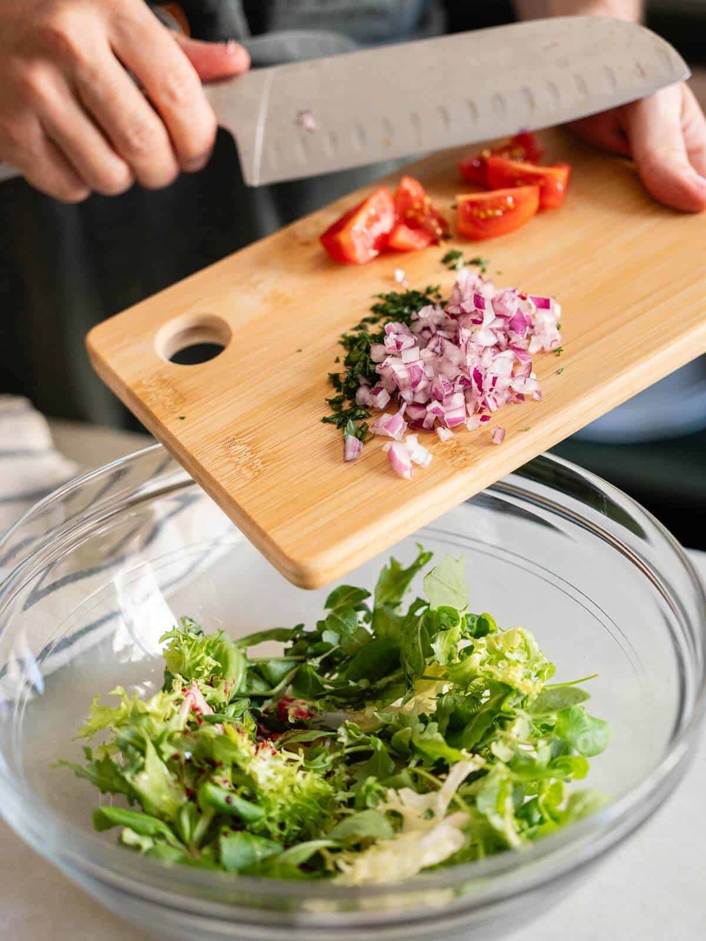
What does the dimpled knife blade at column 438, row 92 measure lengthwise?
Looks like 0.193 m.

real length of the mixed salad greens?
It's about 0.176 m long.

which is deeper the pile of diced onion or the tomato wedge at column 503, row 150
The tomato wedge sits farther back.

